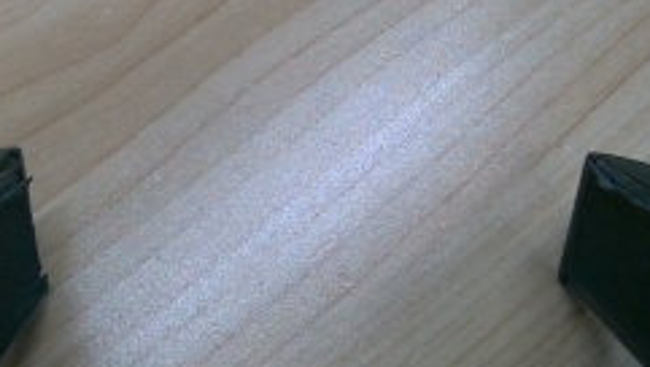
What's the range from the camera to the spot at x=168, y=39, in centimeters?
11.7
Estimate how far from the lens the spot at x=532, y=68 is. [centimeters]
12.5
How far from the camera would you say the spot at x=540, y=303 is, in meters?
0.104
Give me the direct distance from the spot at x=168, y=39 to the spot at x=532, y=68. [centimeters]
7.4
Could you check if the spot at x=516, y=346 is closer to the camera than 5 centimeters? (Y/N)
N
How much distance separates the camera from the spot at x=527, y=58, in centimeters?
12.5
